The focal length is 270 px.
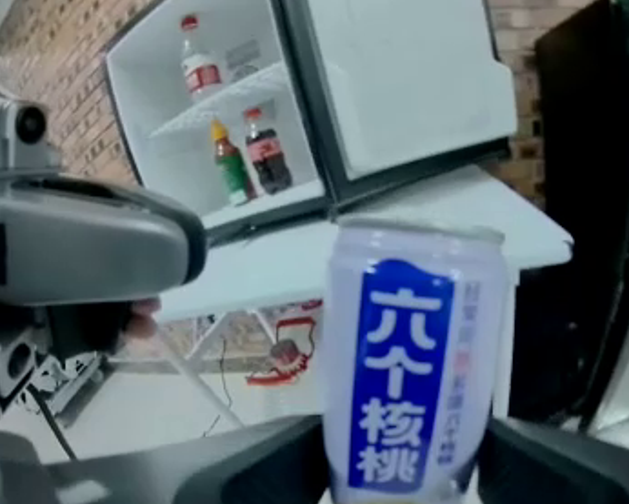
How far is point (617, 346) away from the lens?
0.992ft

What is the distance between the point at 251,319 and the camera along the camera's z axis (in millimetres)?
1244

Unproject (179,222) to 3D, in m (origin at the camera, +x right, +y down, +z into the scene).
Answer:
(-0.041, -0.009, 0.085)

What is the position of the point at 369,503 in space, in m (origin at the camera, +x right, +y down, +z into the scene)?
(0.011, 0.073, 0.060)

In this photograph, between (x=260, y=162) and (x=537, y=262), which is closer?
(x=537, y=262)

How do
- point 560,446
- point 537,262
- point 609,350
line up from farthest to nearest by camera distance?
point 609,350, point 537,262, point 560,446

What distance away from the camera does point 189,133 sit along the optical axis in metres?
0.669

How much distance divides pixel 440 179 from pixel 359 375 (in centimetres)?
49.5

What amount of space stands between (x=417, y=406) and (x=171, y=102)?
782 millimetres

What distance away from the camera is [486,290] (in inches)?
2.16

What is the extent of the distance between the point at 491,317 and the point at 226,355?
5.012 feet

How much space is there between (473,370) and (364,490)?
0.048m

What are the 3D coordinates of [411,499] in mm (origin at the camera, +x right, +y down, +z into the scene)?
(23, 70, 56)

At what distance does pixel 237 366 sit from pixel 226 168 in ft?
3.721

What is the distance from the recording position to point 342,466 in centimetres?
6.5

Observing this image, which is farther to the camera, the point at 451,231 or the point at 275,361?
the point at 275,361

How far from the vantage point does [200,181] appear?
2.244 ft

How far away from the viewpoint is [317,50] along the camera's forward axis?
32.8cm

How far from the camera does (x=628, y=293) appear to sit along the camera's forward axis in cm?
28.1

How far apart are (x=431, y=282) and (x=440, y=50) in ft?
1.636

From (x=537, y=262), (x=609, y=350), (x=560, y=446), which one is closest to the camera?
(x=560, y=446)

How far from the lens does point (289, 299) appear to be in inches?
11.07

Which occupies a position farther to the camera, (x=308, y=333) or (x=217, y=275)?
(x=308, y=333)
